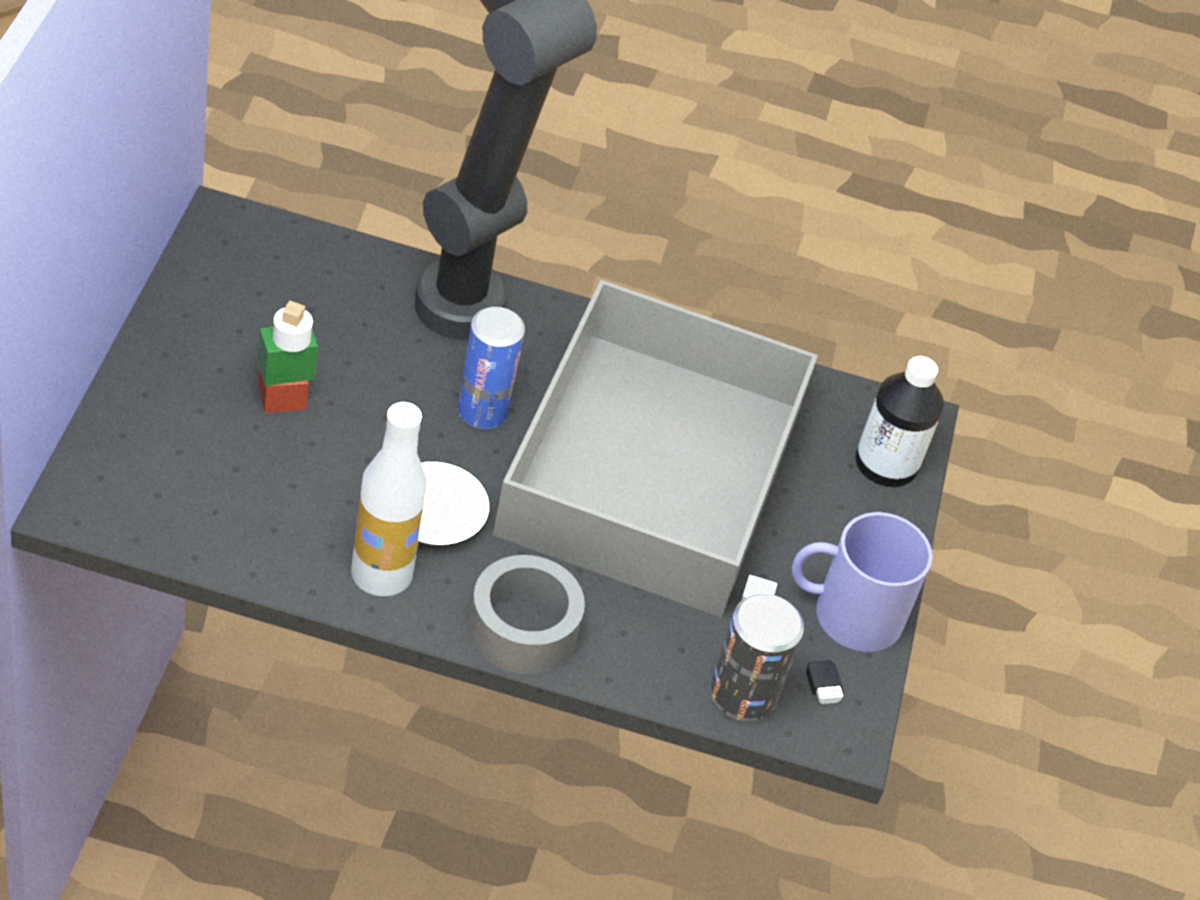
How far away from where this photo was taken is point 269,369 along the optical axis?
7.729ft

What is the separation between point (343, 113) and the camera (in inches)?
156.39

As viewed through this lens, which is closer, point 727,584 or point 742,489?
point 727,584

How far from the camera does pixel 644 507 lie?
2401 millimetres

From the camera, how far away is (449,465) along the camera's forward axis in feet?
7.777

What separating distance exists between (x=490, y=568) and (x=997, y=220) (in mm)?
2022

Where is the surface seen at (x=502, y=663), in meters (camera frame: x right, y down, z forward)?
(-0.092, 0.202, 2.240)

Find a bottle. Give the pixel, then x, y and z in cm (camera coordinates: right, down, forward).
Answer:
(901,425), at (30.6, -2.5, 240.4)

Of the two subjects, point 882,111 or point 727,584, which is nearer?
point 727,584

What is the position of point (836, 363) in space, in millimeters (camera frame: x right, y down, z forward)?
(376, -138, 3772)

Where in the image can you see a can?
(756, 657)

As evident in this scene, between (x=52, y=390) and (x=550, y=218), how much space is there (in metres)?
1.708

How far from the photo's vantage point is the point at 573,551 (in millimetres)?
2329

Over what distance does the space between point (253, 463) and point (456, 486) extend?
0.203 metres

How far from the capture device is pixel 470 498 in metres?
2.363

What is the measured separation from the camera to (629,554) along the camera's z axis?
230.5cm

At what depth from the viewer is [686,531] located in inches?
94.05

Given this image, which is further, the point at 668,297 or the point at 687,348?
the point at 668,297

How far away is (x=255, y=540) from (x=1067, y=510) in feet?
5.603
